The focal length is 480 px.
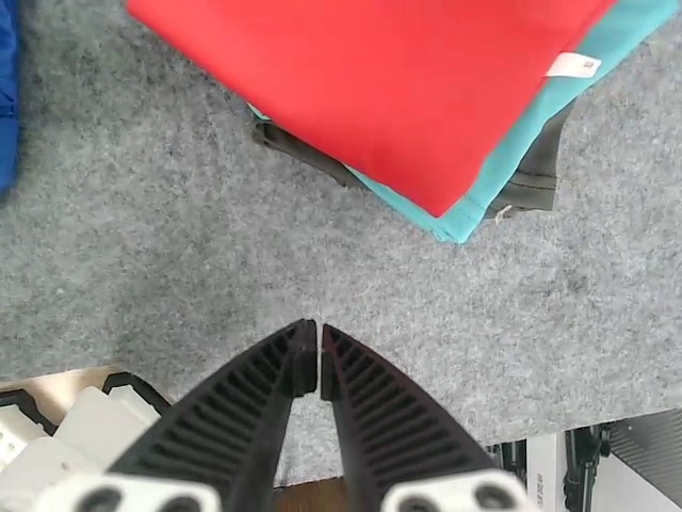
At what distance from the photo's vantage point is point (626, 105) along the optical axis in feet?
0.87

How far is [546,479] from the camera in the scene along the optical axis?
1.07 meters

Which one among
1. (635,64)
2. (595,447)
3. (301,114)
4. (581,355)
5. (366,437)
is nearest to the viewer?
(366,437)

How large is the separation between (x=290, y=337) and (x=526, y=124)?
140 mm

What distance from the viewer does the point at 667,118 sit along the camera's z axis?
0.27m

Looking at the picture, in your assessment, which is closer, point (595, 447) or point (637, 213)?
point (637, 213)

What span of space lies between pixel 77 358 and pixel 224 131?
136mm

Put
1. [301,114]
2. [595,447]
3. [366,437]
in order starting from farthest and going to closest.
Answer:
[595,447] → [301,114] → [366,437]

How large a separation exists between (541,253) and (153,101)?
8.70 inches

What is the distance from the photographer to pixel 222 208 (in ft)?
0.79

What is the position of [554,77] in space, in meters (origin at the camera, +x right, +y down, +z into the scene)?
(0.079, -0.070, 0.188)

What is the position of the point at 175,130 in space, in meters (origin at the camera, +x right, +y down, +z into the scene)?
(-0.083, -0.059, 0.227)

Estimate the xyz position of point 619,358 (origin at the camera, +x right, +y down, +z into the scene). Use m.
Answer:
(0.171, 0.065, 0.308)

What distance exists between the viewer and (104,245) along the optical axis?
9.20 inches

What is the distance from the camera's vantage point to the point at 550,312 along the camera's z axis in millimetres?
291

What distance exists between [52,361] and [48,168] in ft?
0.32

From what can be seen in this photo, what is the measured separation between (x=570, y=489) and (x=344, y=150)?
110.7 centimetres

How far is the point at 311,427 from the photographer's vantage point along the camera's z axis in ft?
0.92

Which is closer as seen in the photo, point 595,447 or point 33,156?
point 33,156

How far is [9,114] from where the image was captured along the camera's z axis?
20.6 cm

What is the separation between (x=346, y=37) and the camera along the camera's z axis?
172 millimetres

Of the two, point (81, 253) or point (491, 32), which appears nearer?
point (491, 32)

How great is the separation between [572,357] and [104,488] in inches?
11.46
